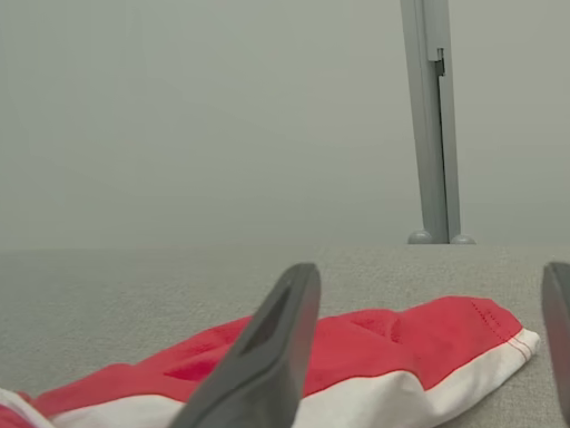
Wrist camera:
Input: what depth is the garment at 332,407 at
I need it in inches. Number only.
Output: 8.5
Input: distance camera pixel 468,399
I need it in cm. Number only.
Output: 25.2
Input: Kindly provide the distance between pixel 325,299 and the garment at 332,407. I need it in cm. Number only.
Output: 19.1
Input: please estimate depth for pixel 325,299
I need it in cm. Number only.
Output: 40.6
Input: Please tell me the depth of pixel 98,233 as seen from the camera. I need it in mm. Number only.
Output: 1072
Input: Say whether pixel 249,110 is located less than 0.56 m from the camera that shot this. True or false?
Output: false
